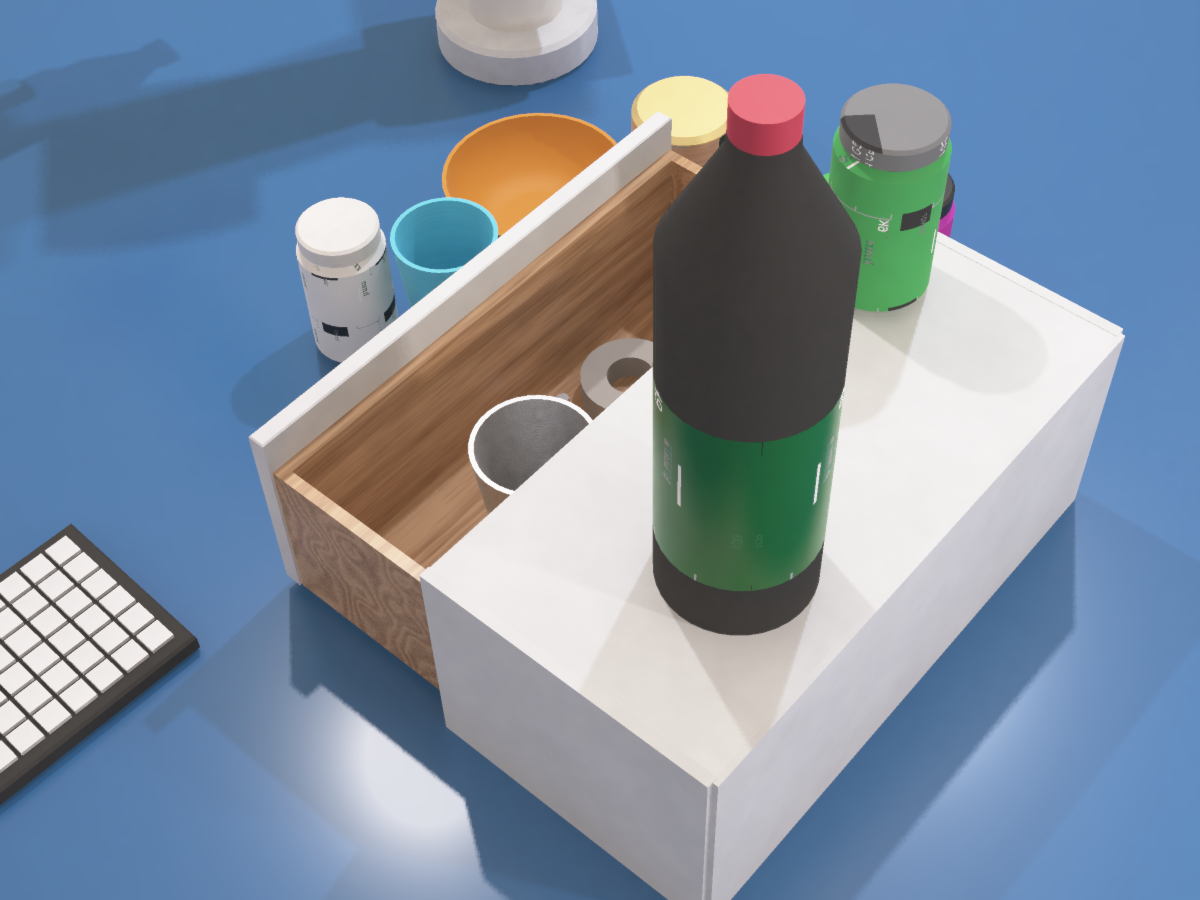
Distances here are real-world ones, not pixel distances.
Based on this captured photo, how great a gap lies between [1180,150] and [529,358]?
21.84 inches

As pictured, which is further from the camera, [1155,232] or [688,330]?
[1155,232]

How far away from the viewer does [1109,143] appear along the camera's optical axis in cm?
135.1

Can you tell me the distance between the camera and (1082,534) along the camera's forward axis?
43.91 inches

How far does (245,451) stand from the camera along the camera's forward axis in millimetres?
1175

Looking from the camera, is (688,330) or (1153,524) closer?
(688,330)

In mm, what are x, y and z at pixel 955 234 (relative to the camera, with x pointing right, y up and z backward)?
(263, 160, -1291)

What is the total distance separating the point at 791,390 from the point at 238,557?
497 millimetres

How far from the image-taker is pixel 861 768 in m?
1.013

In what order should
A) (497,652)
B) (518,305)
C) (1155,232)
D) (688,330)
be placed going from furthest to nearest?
(1155,232)
(518,305)
(497,652)
(688,330)

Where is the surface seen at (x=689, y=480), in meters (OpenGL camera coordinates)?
(0.041, -0.014, -0.805)

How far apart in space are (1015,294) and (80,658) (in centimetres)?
60.2

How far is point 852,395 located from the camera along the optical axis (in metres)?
0.989

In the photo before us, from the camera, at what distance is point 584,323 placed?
119.2 centimetres

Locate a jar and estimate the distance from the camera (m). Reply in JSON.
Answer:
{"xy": [892, 187], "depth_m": 0.946}

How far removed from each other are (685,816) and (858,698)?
0.138 meters

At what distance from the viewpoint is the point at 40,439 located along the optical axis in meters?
1.186

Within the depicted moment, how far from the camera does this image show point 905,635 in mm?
968
